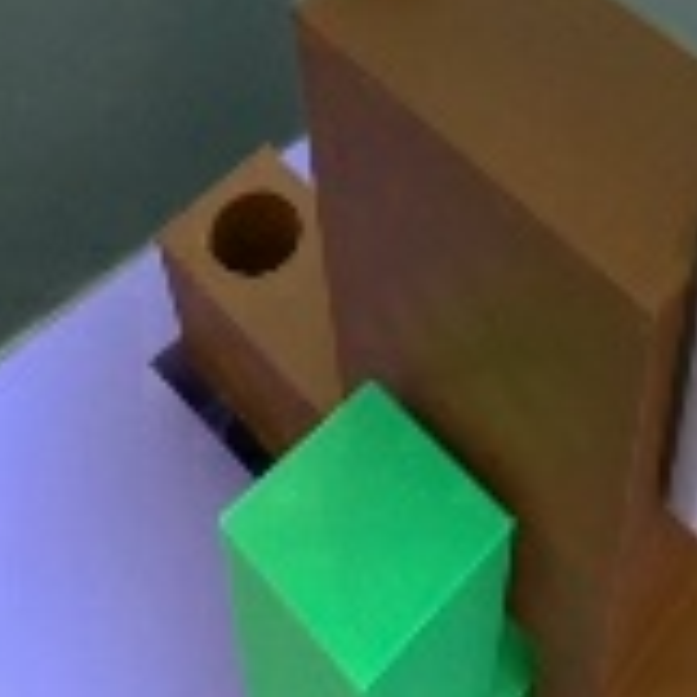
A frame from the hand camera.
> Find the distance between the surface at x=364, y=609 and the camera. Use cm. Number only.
13.4
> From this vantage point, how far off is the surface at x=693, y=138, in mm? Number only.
117
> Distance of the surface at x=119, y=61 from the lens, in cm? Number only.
32.5
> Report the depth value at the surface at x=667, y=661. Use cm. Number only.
15.8
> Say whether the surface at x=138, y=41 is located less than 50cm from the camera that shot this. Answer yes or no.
yes
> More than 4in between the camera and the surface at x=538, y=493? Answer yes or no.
yes
